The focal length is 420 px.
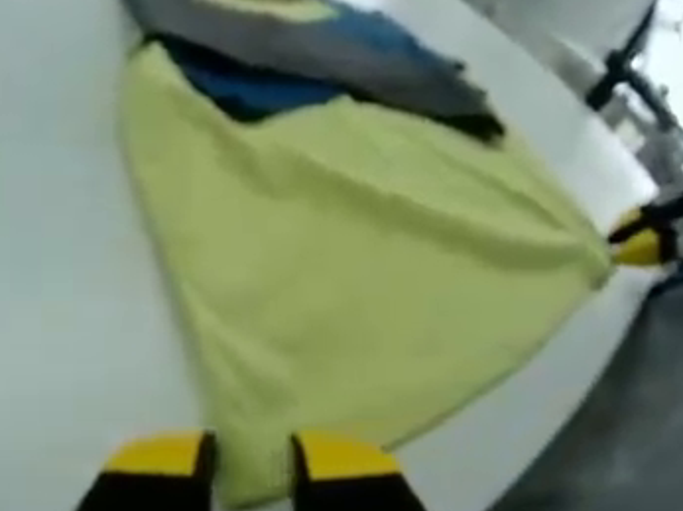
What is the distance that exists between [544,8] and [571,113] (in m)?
4.276

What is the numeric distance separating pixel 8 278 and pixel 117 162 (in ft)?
0.246

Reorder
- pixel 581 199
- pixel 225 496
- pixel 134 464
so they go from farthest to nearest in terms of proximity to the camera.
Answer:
pixel 581 199
pixel 225 496
pixel 134 464

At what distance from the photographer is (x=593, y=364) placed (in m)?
0.230

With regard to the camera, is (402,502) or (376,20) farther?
(376,20)

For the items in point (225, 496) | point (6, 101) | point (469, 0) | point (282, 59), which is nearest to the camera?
point (225, 496)

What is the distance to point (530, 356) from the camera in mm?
206

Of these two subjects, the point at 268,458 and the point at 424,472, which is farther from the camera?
the point at 424,472

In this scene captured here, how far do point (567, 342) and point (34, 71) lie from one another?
362 millimetres

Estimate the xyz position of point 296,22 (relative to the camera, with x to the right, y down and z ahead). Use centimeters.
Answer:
(-3.1, -21.0, 33.7)

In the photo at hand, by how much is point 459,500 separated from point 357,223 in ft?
0.435

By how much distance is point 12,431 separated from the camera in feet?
0.291

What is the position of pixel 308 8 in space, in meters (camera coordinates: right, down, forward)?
(-0.022, -0.255, 0.382)

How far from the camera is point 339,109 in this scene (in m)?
0.261

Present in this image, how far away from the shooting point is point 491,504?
146 mm

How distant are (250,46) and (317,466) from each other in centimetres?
26.0

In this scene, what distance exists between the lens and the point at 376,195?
0.699 feet

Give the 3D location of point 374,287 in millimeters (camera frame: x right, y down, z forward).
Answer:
(15, 14, 182)

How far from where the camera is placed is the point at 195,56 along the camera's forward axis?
22.8 cm

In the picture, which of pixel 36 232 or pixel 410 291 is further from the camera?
pixel 410 291

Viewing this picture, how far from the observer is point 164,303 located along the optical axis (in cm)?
13.8

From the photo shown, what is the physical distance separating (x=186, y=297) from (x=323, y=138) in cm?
13.0

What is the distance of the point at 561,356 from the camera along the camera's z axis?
219mm
